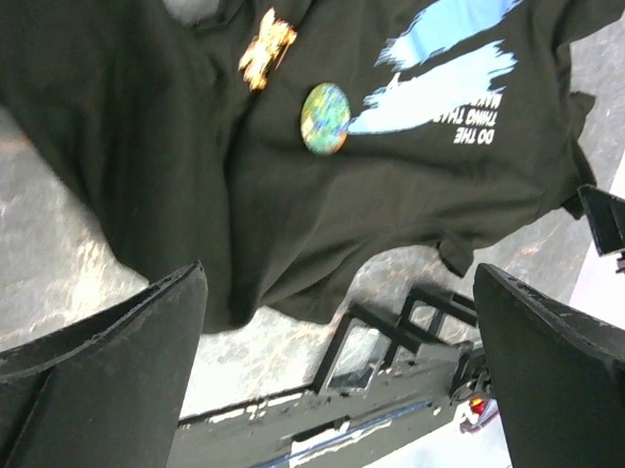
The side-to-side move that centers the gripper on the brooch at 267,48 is 3.8 cm left.
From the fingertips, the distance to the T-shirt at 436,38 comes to 24.6 cm.
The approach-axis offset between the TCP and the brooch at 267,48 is 13.7 cm.
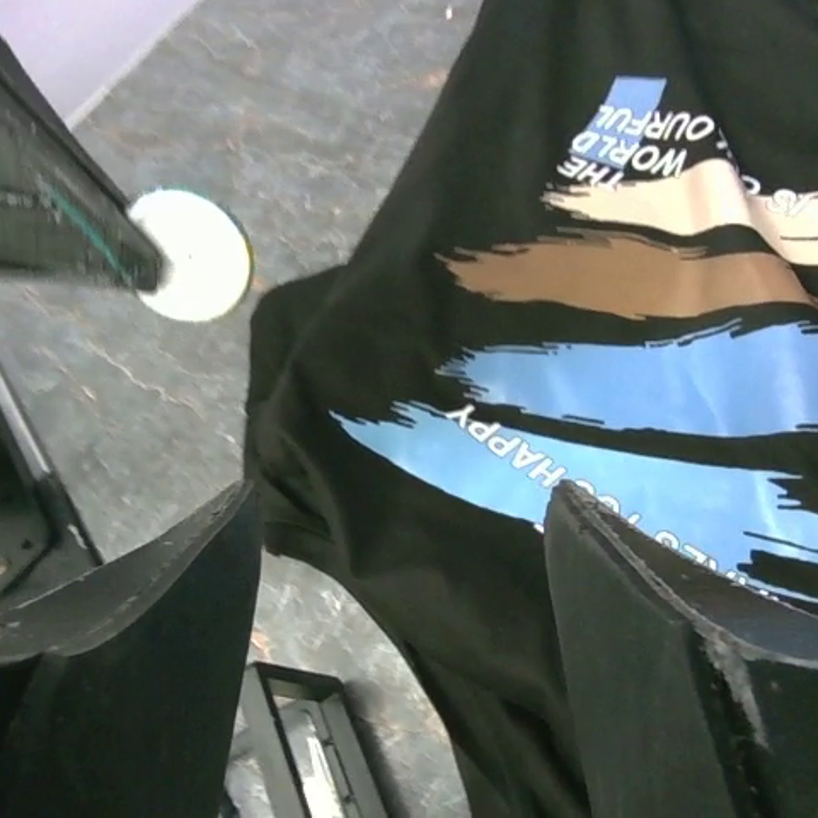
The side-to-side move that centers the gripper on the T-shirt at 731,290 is 13.9 cm right.
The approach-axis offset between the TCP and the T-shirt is 15.8 cm.
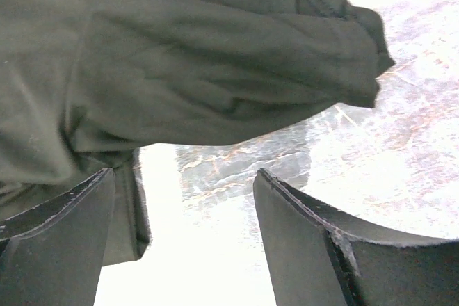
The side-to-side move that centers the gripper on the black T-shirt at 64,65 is 7.1 cm left.
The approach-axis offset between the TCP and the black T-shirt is 6.5 cm.
